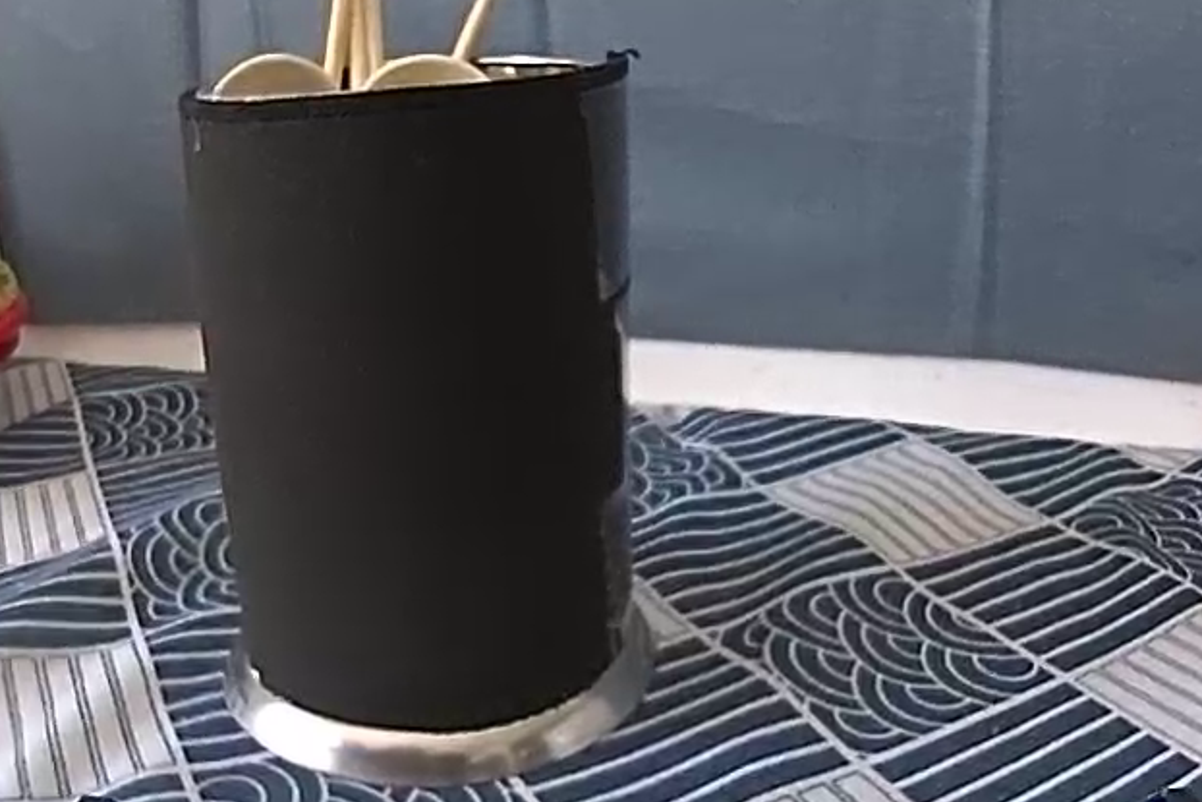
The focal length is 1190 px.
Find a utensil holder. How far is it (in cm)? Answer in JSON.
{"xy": [412, 271], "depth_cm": 23.6}
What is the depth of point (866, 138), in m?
0.506
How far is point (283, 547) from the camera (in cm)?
27.0
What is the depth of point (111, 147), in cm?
61.7
